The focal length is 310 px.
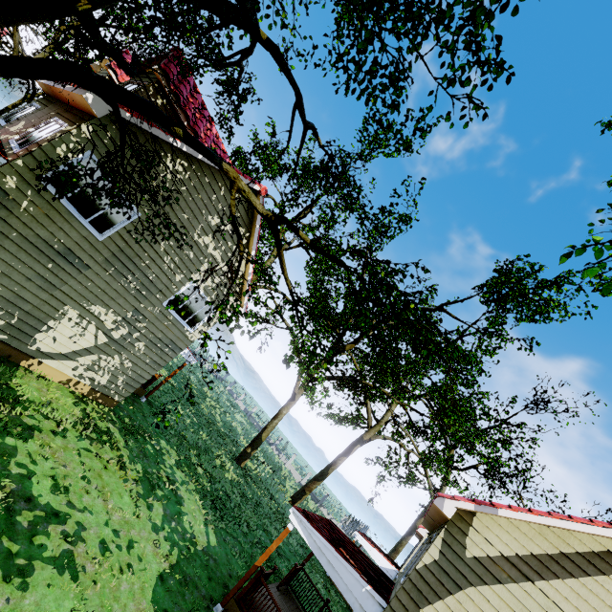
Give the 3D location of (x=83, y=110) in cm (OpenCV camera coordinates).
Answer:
(-603, -531, 830)

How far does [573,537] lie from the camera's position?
7336mm

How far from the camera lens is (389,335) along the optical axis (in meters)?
6.05

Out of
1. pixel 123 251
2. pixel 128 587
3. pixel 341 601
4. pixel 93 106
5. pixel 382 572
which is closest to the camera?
pixel 128 587

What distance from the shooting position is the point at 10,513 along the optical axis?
220 inches

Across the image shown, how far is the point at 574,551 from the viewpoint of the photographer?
283 inches

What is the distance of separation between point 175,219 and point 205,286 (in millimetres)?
2906

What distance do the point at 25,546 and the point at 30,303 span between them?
604 centimetres

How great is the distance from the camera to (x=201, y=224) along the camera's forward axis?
10.7 m

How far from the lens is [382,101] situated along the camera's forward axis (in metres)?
5.07

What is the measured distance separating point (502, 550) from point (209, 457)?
1480 cm

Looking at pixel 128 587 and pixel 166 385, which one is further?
pixel 166 385

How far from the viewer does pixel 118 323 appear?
1052 centimetres

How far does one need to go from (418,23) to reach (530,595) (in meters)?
11.4

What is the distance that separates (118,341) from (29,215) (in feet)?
15.6

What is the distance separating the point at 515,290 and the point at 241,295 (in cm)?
1407

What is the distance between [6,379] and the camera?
26.9ft

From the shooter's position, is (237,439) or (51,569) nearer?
(51,569)

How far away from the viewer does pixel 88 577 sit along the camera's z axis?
5.94 metres

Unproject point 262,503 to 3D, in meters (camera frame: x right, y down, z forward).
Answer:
(-2.80, 12.72, 19.72)

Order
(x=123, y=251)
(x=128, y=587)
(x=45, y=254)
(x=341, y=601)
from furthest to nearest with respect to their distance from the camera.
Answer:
(x=341, y=601)
(x=123, y=251)
(x=45, y=254)
(x=128, y=587)

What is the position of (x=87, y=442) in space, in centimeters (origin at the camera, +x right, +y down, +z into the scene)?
(-650, 406, 911)

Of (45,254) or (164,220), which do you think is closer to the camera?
(164,220)
